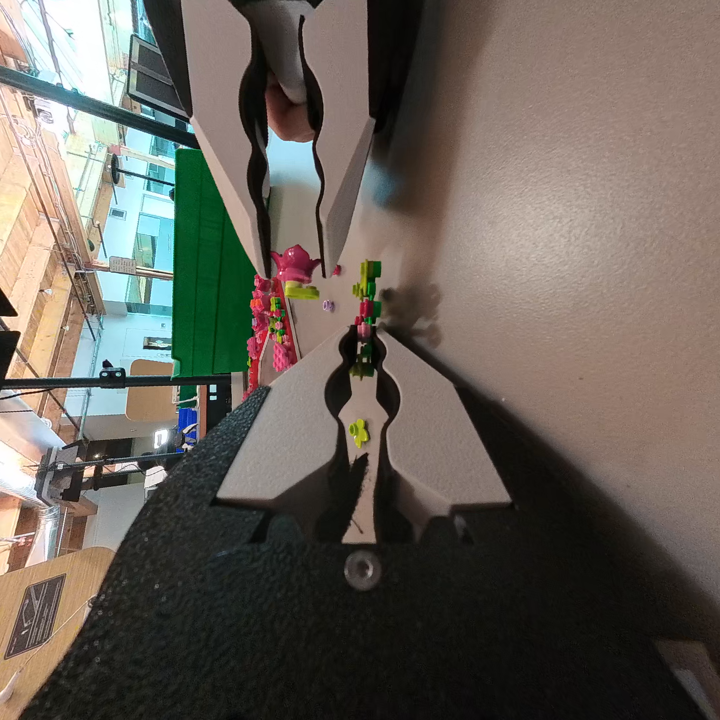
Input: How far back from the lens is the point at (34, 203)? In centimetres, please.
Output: It's roughly 482.4cm from the lens.
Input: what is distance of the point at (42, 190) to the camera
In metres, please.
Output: The point at (42, 190) sits about 4.770m away.
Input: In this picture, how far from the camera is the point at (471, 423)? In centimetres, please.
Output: It's about 8.3cm away.
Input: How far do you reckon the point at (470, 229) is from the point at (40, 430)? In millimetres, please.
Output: Just about 5785mm.
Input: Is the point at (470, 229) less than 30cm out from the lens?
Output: Yes
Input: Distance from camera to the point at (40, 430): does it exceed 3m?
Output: Yes
